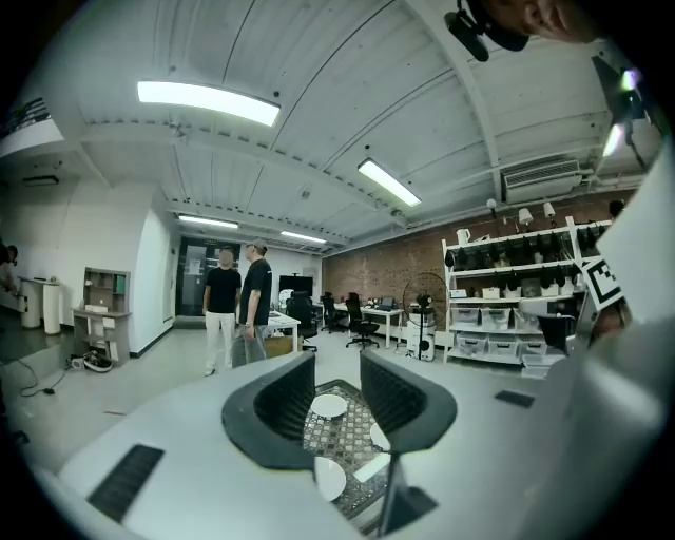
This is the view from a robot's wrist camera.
Q: How far away from the viewer does the spot at pixel [422, 185] sit? [feet] Number only.
A: 7.4
Q: What's the range from the camera to the spot at pixel [334, 231]? [feet] Number only.
A: 14.8
Q: Of the spot at pixel [205, 336] and the spot at pixel [212, 312], which has the smaller depth?
A: spot at pixel [212, 312]
Q: Distance of the spot at pixel [416, 316] from the lens? [feet] Number only.
A: 8.9
